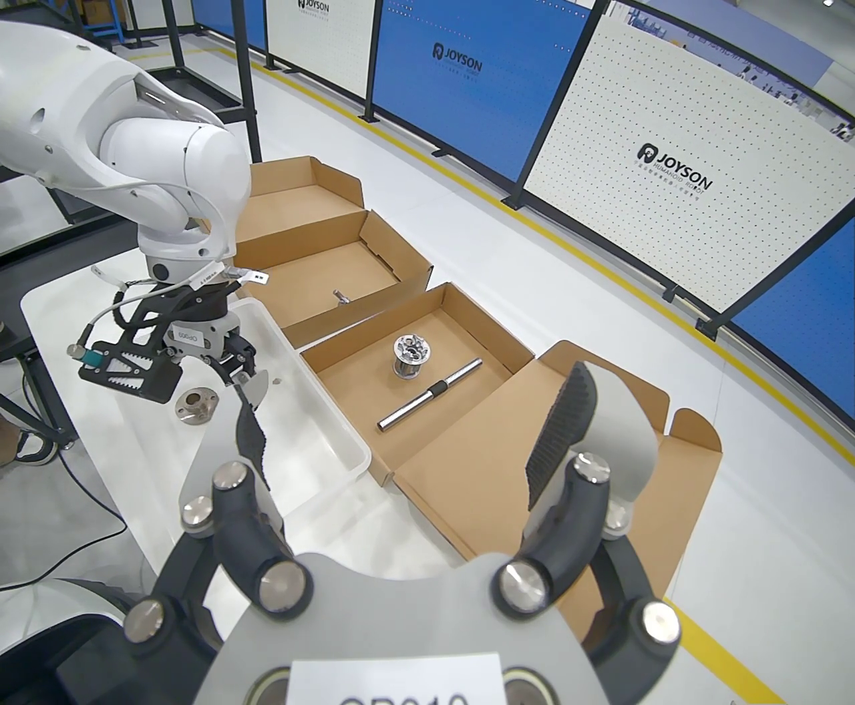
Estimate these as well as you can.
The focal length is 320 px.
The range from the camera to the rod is 0.501 m.
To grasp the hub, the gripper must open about 0.054 m.
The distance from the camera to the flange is 0.421 m.
